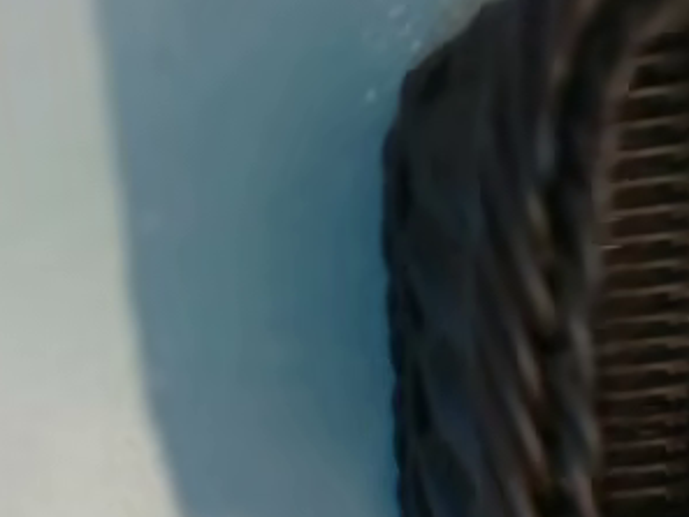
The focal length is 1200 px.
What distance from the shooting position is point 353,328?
25.3cm

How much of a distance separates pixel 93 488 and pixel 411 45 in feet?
0.357

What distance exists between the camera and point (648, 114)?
24.3cm

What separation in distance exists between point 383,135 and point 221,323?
4.9 centimetres

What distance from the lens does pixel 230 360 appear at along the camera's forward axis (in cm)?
24.3

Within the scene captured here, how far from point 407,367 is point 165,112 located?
0.237 feet

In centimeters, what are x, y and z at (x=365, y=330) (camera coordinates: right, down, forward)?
(0.4, 1.5, 25.4)

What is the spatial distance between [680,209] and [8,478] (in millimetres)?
146

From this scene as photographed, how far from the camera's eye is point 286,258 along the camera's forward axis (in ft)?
0.785

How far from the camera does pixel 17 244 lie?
0.216 m

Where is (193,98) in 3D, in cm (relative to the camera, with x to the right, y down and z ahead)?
(-2.8, -2.9, 21.9)

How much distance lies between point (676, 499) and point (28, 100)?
0.169 m

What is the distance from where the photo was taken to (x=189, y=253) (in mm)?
230

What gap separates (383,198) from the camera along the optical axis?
240mm

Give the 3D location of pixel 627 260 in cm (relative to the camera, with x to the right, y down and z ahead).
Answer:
(5.8, 0.0, 25.2)

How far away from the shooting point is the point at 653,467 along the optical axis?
272 millimetres

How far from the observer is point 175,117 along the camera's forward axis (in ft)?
0.717
